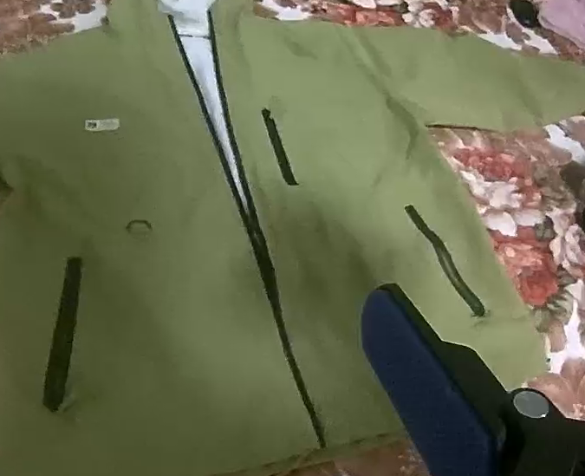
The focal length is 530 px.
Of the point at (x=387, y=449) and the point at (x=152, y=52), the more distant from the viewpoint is the point at (x=152, y=52).
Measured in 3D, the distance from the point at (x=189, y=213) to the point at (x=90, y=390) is 26.1 cm.
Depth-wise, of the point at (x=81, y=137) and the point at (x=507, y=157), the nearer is the point at (x=81, y=137).
